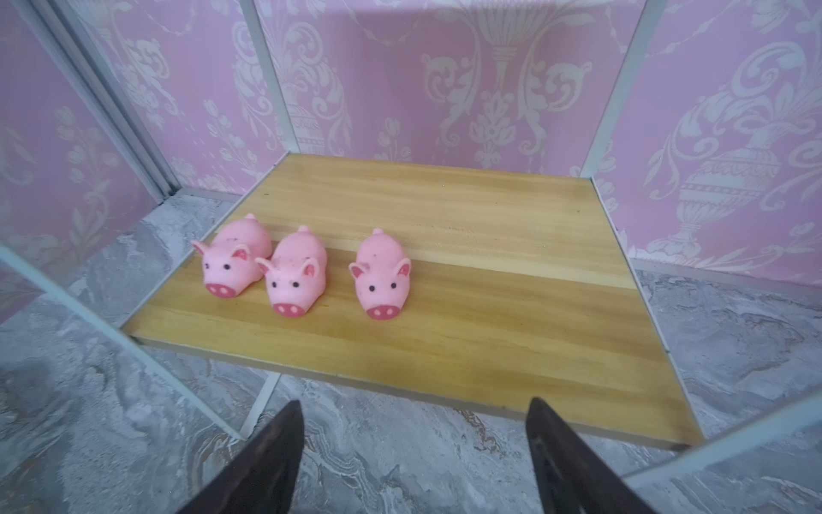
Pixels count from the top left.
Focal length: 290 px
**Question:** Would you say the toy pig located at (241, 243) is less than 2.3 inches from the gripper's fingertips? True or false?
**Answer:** False

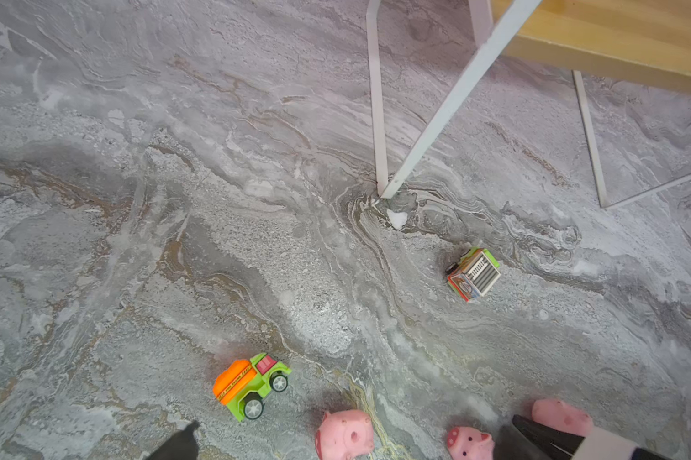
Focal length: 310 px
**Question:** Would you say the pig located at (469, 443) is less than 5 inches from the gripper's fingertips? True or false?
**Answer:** False

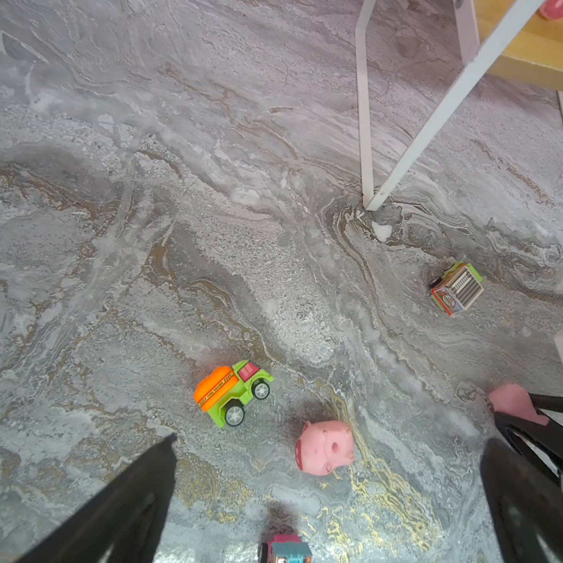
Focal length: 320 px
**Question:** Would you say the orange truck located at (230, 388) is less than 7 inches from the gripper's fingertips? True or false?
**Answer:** True

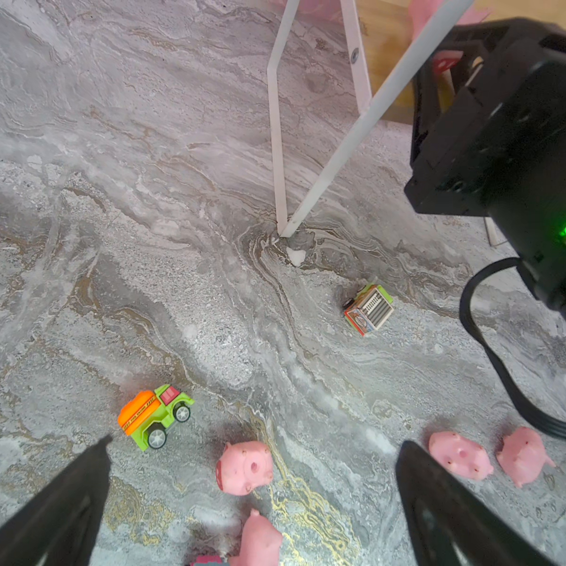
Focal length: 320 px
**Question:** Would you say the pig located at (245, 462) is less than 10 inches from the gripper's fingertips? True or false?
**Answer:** True

